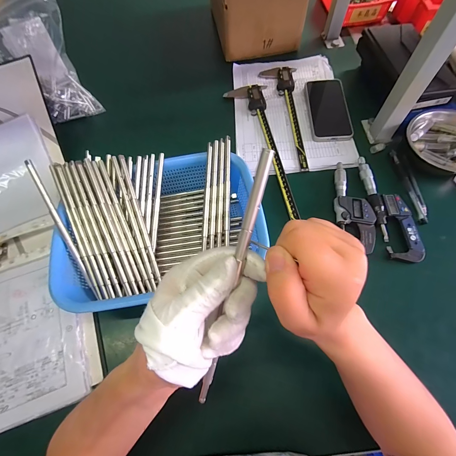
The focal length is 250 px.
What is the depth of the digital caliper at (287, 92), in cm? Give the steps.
Opposite edges: (288, 66), (302, 171)
True size across the view: about 21.2 cm
Apparent size = sqrt((302 - 288)^2 + (171 - 66)^2) = 106 px
Depth = focal length * true size / apparent size = 250 * 21.2 / 106 = 50.0 cm
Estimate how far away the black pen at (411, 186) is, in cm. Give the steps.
Opposite edges: (393, 149), (426, 222)
True size across the view: about 13.6 cm
Apparent size = sqrt((426 - 393)^2 + (222 - 149)^2) = 80 px
Depth = focal length * true size / apparent size = 250 * 13.6 / 80 = 42.5 cm
